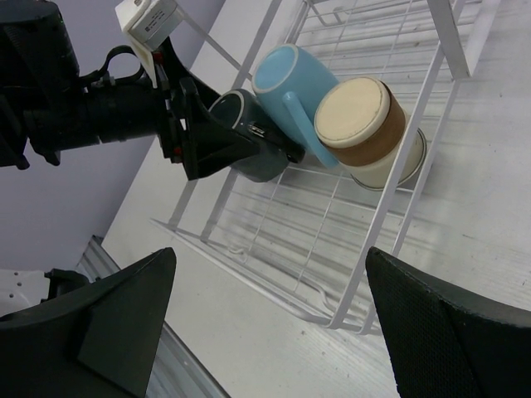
[request] Measure the gap from the fingertips to the mug near x=236, y=108.
a: 24.6 centimetres
b: 46.0 centimetres
[reply] a: 24.6 centimetres
[request] If the gripper moves 9 centimetres in the direction it points, is it still short of the dish rack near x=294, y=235, or not?
a: Yes
b: No
[reply] a: Yes
[request] How far is the light blue cup in front of your fingers, counting only the direction they point?
a: 8.4 centimetres
b: 19.3 centimetres
c: 12.8 centimetres
d: 5.6 centimetres
[reply] b: 19.3 centimetres
[request] How far left/right must the TCP travel to sit in line with the light blue cup (cm)?
[reply] Right by 2.0 centimetres
